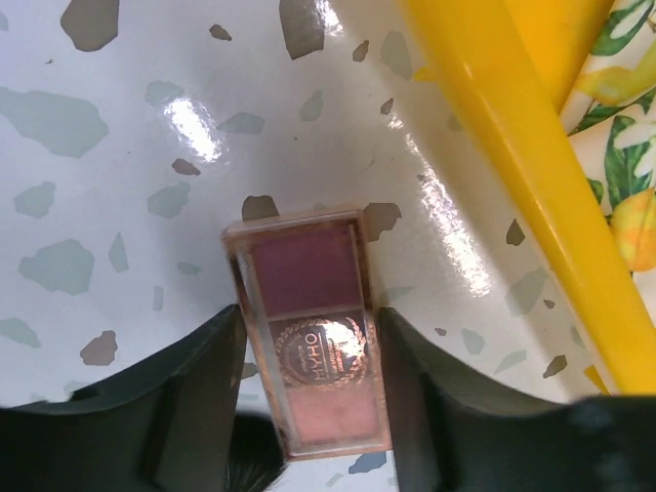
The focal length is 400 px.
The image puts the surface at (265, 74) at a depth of 4.7 inches.
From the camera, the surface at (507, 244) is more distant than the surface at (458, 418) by 2.9 inches.
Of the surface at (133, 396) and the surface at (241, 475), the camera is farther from the surface at (241, 475).
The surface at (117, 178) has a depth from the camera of 5.1 inches.
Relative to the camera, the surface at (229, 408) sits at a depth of 5.3 inches.
